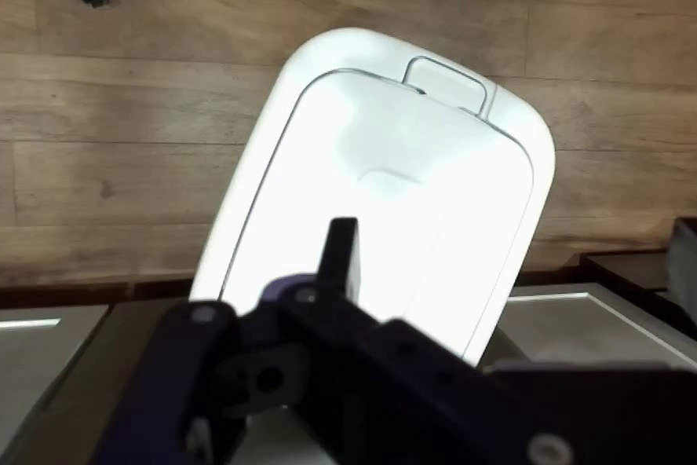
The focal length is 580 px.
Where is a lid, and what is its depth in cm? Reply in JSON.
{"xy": [392, 159], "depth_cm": 56.2}
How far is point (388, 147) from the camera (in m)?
0.56
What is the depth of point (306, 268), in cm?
56.3
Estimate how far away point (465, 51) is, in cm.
116.8
